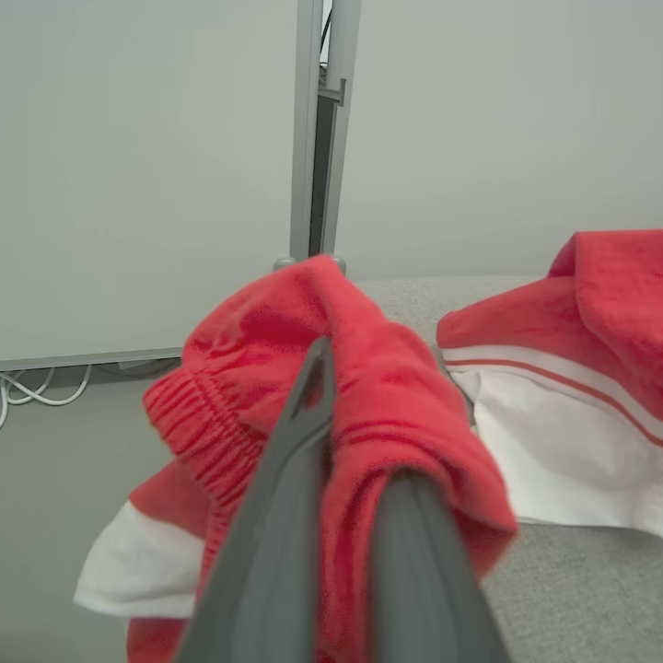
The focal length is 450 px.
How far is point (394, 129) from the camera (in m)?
0.645
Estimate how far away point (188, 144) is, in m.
0.590
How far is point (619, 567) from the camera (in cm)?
19.8
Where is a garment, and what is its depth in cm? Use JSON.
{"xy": [657, 325], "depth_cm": 17.1}
